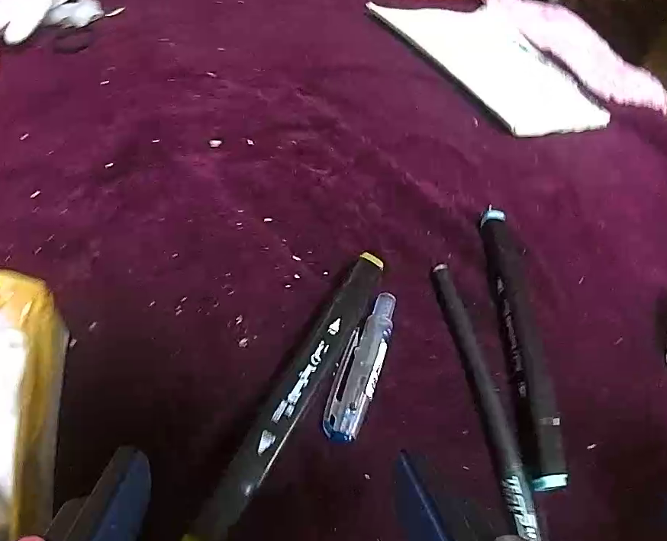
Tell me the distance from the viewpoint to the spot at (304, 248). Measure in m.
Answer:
approx. 0.220m
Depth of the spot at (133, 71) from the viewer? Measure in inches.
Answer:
approx. 11.1in
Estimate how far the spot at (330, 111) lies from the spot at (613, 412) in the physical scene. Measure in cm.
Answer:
approx. 24.1cm
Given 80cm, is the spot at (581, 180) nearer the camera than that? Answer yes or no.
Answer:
yes
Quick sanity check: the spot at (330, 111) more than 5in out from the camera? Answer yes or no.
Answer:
yes
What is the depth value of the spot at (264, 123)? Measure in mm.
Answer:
approx. 269mm
